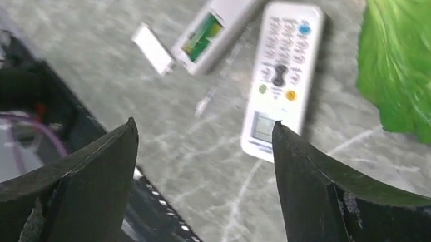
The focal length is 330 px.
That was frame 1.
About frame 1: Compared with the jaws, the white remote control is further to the right in the image.
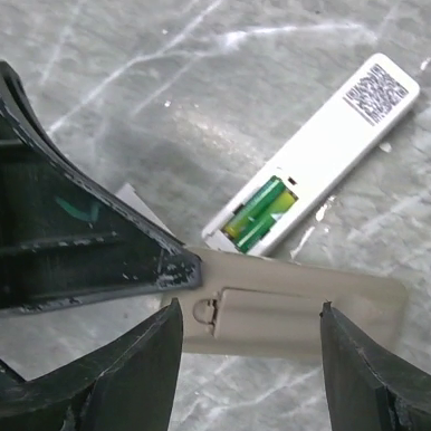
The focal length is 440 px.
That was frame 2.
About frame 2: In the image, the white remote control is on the right.
